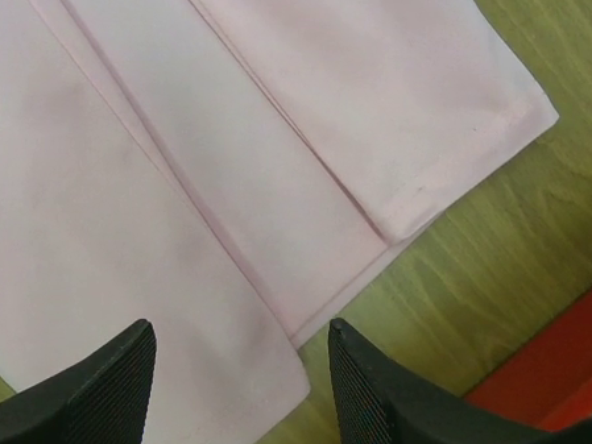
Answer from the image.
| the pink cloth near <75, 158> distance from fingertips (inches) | 4 |
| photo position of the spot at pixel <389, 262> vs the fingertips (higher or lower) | higher |
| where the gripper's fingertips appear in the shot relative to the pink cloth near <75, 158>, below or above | below |
